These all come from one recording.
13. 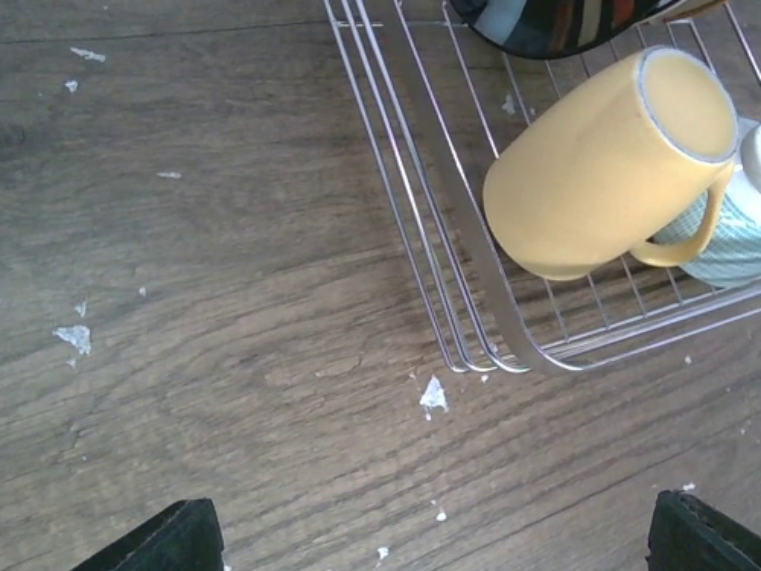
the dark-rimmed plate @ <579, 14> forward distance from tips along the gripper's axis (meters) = 0.290
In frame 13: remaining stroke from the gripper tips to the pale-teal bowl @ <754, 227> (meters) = 0.252
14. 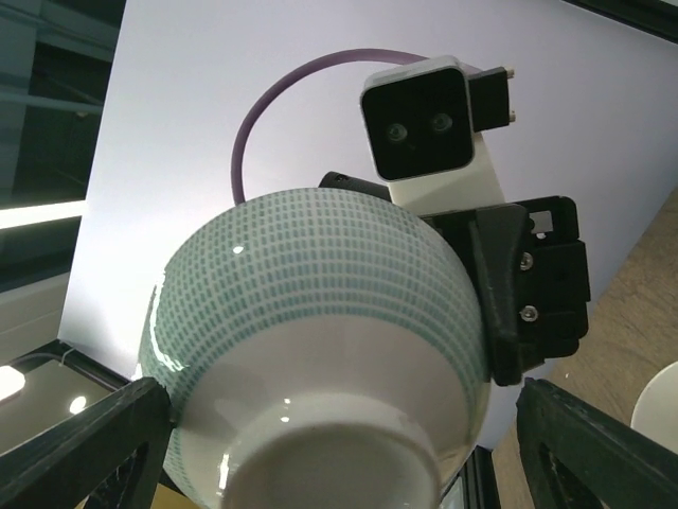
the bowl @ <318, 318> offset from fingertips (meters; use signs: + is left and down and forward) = (+0.006, -0.022, +0.002)
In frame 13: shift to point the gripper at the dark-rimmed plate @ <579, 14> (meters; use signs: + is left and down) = (-0.079, -0.085)
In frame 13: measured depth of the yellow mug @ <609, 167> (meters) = 0.244
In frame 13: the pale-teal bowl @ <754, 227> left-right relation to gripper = right
